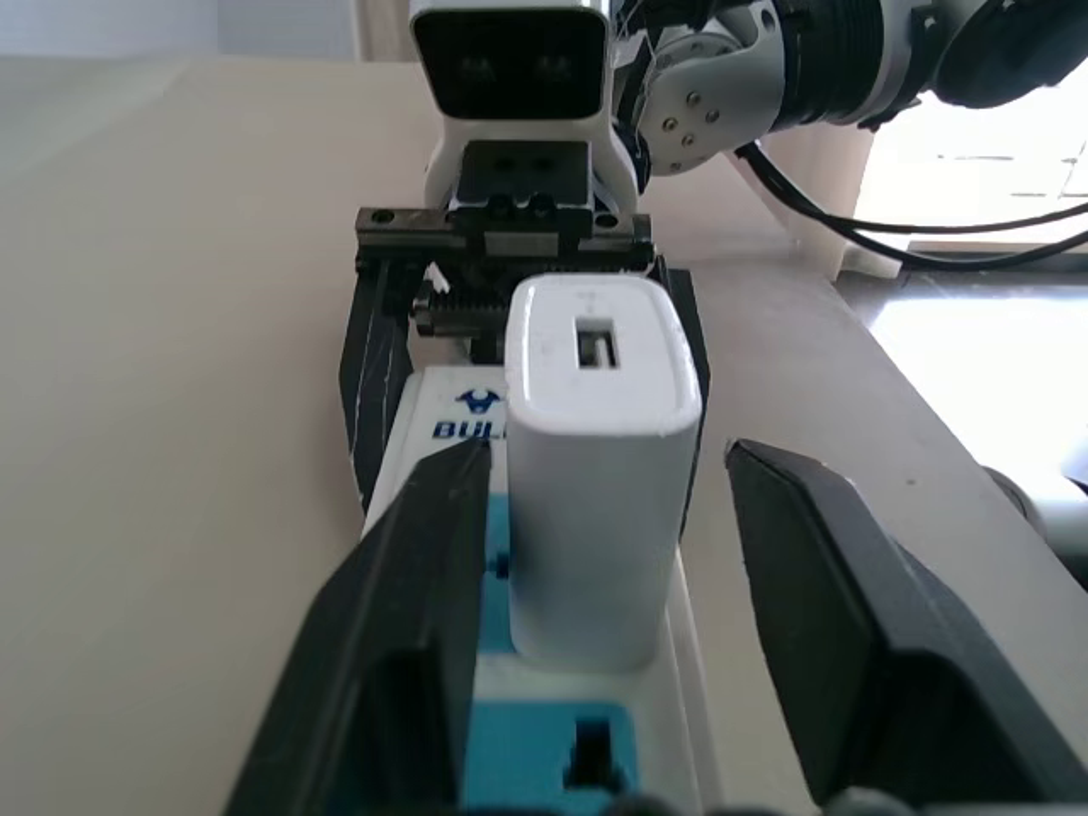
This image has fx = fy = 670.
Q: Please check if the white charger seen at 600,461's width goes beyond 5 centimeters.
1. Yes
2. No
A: 2
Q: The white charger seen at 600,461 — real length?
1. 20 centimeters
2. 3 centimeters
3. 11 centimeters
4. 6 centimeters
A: 4
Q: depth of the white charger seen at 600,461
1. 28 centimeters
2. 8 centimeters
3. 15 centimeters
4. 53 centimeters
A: 2
